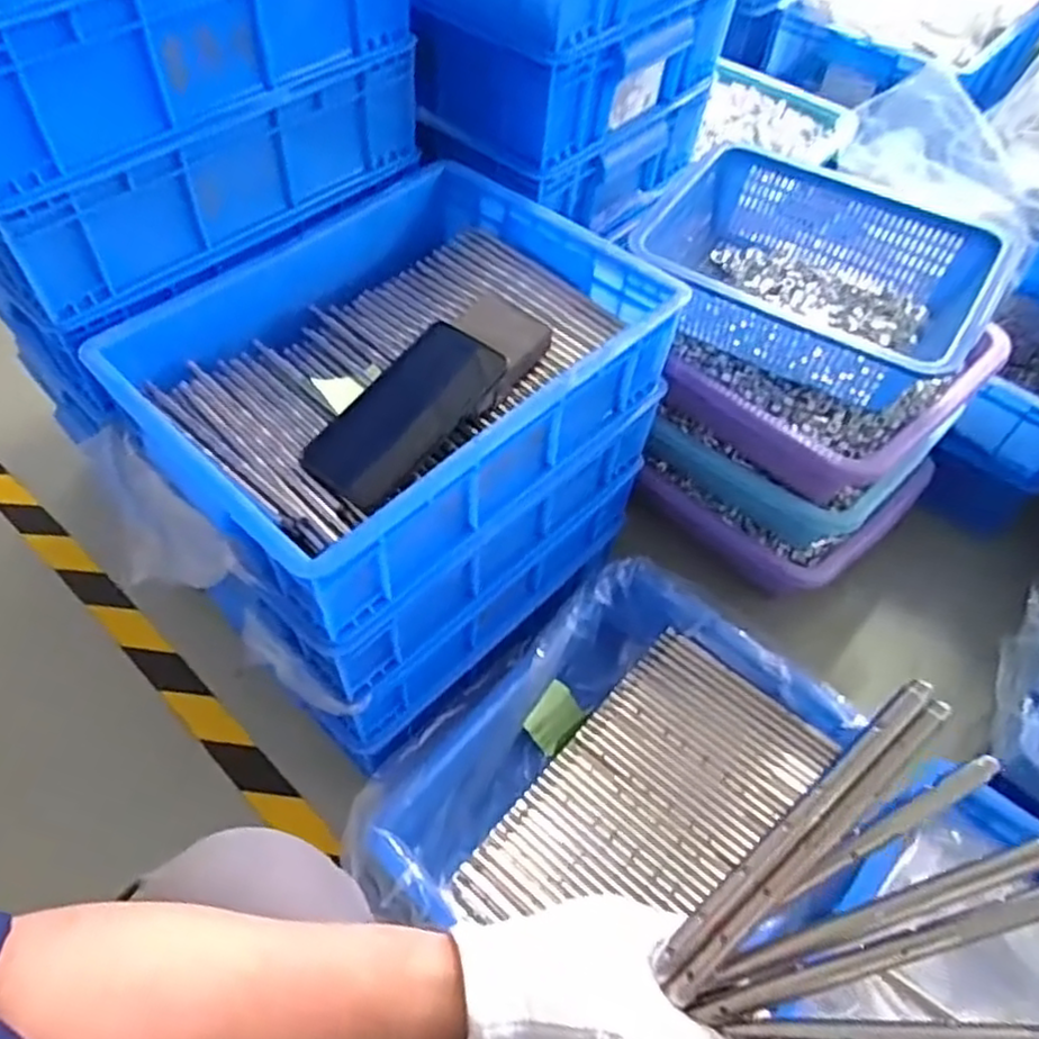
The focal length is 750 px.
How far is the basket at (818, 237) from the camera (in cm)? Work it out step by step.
Endpoints: (646, 215), (979, 340)
Real span ~ 36.6 cm
Span in pixels = sqrt((979 - 646)**2 + (340 - 215)**2) = 356 px
Distance from the camera = focal length * real span / span in pixels = 750 * 36.6 / 356 = 77.1 cm
